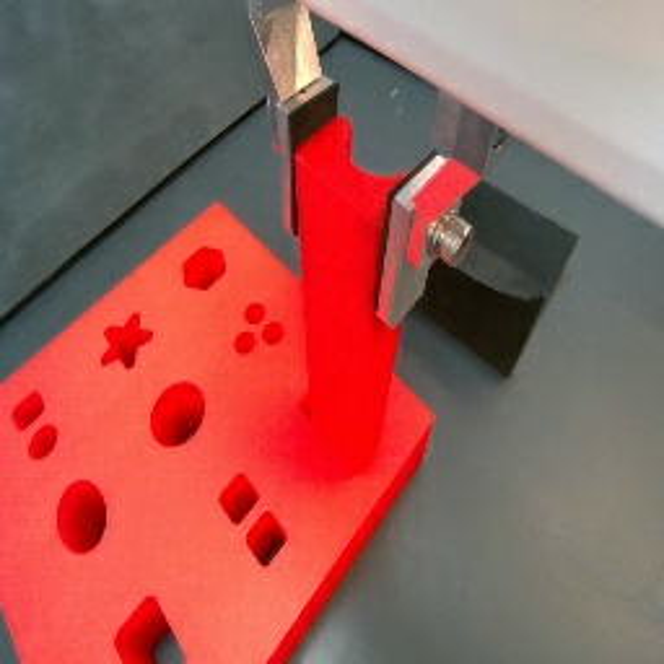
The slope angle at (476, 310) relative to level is 89 deg.
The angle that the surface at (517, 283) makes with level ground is 2 deg.
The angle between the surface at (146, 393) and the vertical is 90 deg.
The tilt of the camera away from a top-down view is 36 deg.
